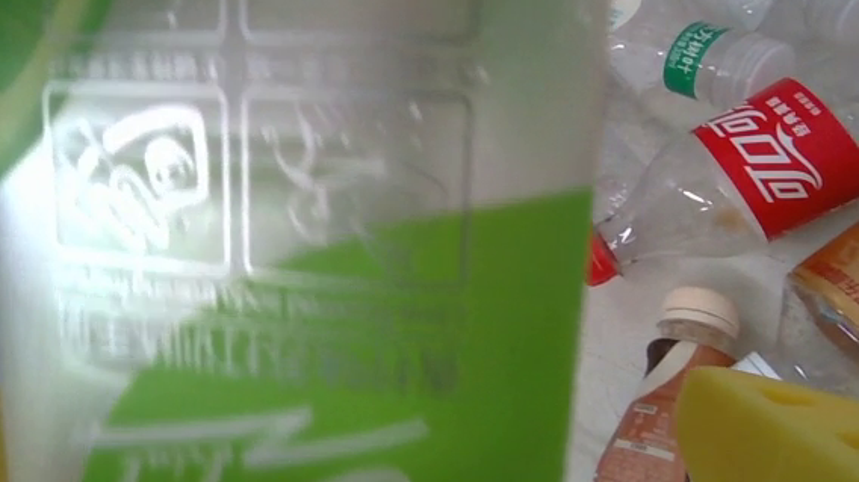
**Question:** If the green-labelled bottle near x=331, y=194 and the Coca-Cola bottle near x=753, y=169 swapped places, would the green-labelled bottle near x=331, y=194 look bigger to the camera afterward?
**Answer:** No.

**Question:** If the Coca-Cola bottle near x=753, y=169 were pushed directly away from the green-labelled bottle near x=331, y=194, would it move to the right or left in the image?
**Answer:** Right.

**Question:** If a robot that mixes up left and right were told to grab the one on the right in this view, which of the Coca-Cola bottle near x=753, y=169 or the green-labelled bottle near x=331, y=194 would it grab?
**Answer:** The green-labelled bottle.

**Question:** If pixel size alone were used to judge real size, would that method underestimate or overestimate the Coca-Cola bottle near x=753, y=169 relative to the green-labelled bottle near x=331, y=194?
**Answer:** Underestimate.

